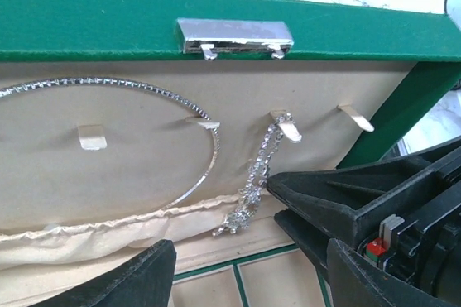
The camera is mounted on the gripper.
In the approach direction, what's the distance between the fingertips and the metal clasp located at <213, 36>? 1.2 centimetres
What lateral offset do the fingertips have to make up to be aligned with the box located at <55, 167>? left 7.6 centimetres
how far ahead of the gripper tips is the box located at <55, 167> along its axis 2.0 centimetres
